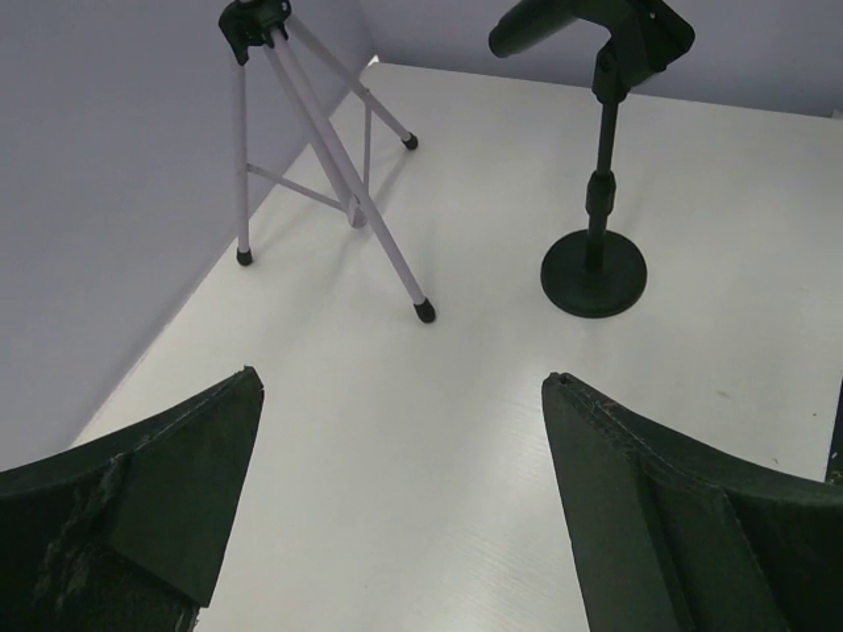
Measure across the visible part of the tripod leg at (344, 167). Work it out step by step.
Physical span ≈ 29.9 cm
Endpoints: (275, 45), (430, 321)
Span in pixels = √((430 - 275)² + (321 - 45)²) = 317 px
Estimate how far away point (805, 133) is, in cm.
59.5
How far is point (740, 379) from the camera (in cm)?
47.3
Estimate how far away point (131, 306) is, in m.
0.613
